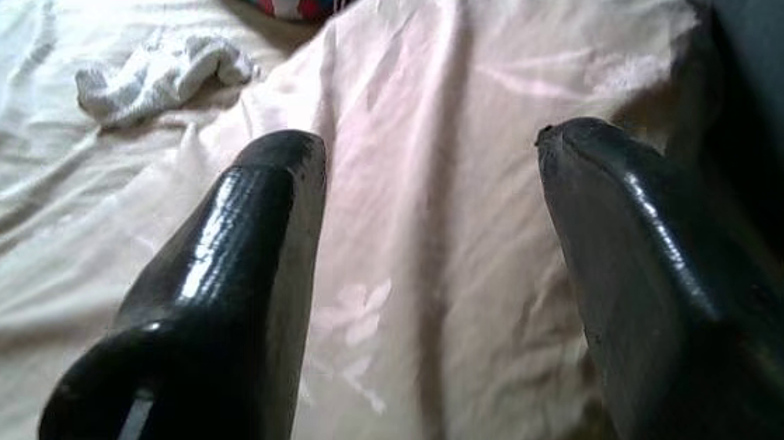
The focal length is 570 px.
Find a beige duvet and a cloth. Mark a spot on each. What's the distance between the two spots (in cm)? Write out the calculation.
Beige duvet: pixel (452, 390), depth ≈ 20.9 cm
Cloth: pixel (164, 73), depth ≈ 64.9 cm
Offset across the image ≈ 36.2 cm
Depth offset = 64.9 − 20.9 = 44.0 cm
Total distance = √(offset across the image² + depth offset²) = √(36.2² + 44.0²) = 57.0 cm
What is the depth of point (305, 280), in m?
0.080
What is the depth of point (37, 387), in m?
0.242
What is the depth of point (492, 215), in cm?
28.4
